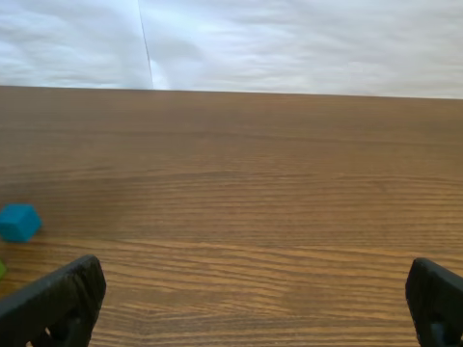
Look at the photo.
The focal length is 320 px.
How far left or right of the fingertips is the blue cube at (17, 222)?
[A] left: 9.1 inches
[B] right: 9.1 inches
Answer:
A
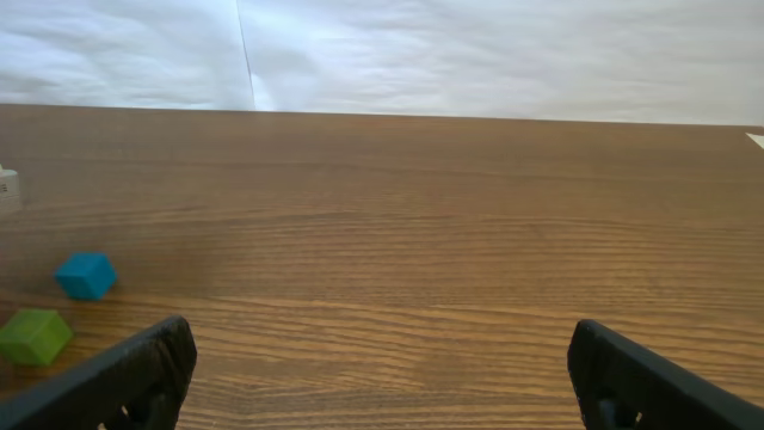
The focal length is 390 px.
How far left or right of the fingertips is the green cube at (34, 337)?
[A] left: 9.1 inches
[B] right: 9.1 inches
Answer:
A
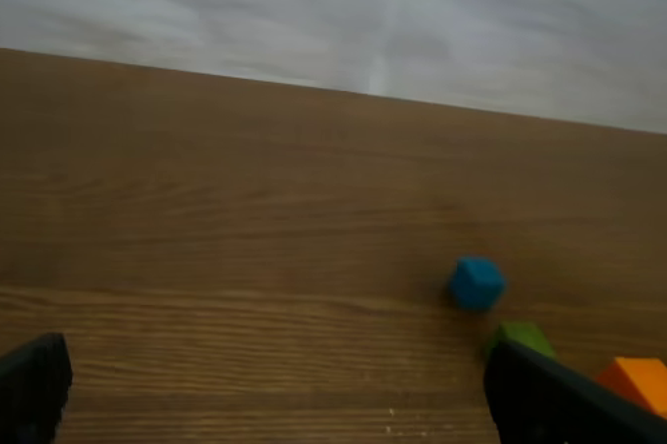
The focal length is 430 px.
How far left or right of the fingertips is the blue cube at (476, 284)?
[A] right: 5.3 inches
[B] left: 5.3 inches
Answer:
A
